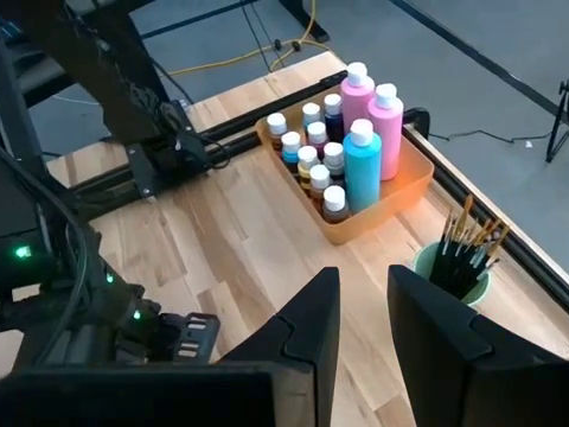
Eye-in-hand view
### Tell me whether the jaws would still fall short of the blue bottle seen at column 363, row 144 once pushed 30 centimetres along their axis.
Yes.

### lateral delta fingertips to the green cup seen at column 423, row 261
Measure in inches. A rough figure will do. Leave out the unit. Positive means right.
4

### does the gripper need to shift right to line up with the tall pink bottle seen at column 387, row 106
Yes.

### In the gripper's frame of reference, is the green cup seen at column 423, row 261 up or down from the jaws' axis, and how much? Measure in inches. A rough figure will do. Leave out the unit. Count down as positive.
6

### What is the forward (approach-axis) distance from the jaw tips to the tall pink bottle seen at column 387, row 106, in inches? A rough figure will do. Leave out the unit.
17

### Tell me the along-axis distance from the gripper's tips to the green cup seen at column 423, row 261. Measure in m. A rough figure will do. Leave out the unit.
0.30

